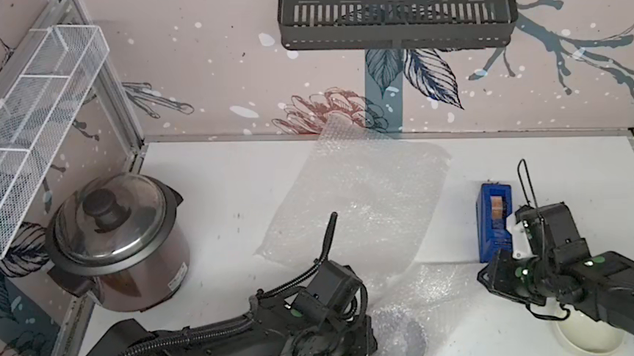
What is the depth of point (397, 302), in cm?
88.4
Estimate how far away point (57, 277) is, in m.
0.856
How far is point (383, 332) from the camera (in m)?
0.884
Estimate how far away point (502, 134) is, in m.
1.288
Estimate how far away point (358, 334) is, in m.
0.799
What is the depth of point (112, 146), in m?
1.230
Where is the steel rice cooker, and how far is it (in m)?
(117, 240), 0.856 m
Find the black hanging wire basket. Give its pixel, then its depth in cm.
(344, 13), 108.3 cm
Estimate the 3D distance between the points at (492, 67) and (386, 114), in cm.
25.8
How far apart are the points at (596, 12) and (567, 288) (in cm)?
65.2
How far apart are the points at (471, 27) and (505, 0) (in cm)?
7.6
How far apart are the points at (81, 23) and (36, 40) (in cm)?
14.5
